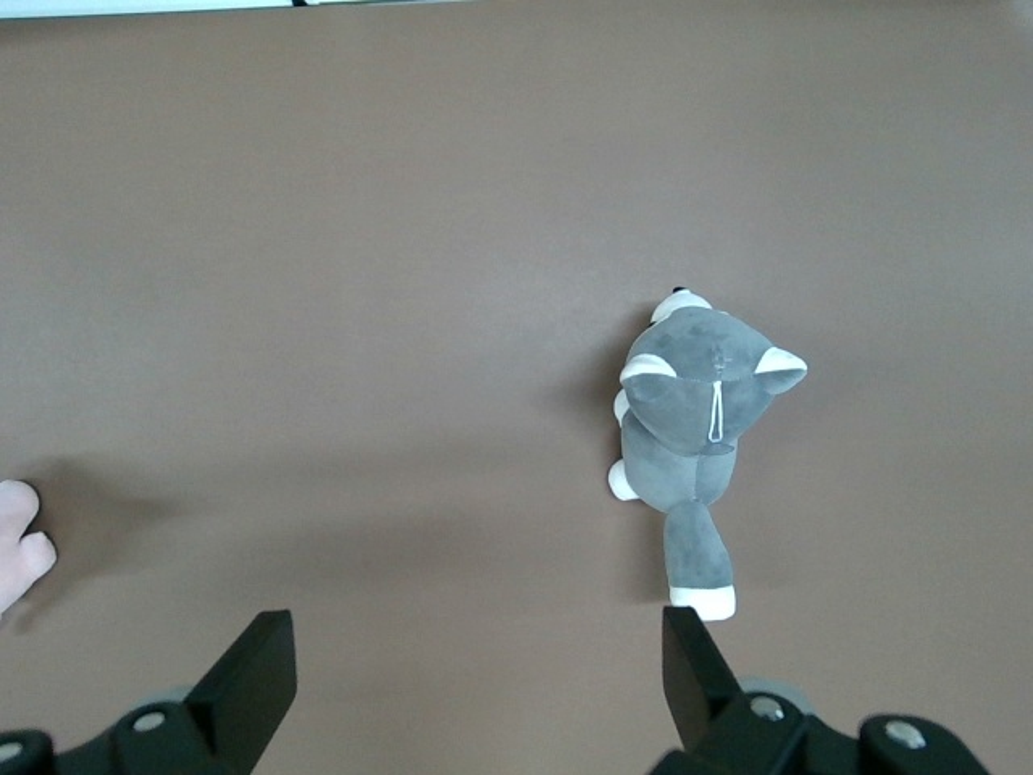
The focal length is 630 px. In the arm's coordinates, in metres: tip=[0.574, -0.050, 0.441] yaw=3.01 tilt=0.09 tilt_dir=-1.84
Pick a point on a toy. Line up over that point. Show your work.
Toy: at (701, 378)
Where the gripper would land: (499, 440)
Error right in the picture ≈ 0.151 m
Error up in the picture ≈ 0.058 m
Picture right, in the arm's axes = (cos(yaw), sin(yaw)) = (cos(3.01), sin(3.01)) = (-0.991, 0.131)
Picture up, in the arm's axes = (-sin(yaw), cos(yaw)) = (-0.131, -0.991)
Move = error right * picture right + error up * picture up = 0.151 * (-0.991, 0.131) + 0.058 * (-0.131, -0.991) = (-0.157, -0.038) m
Target = tip + move = (0.574, -0.050) + (-0.157, -0.038) = (0.417, -0.088) m
Length of the move = sqrt((-0.157)^2 + (-0.038)^2) = 0.162 m
Lined up already (within 0.02 m)? 0.162 >= 0.02, so no
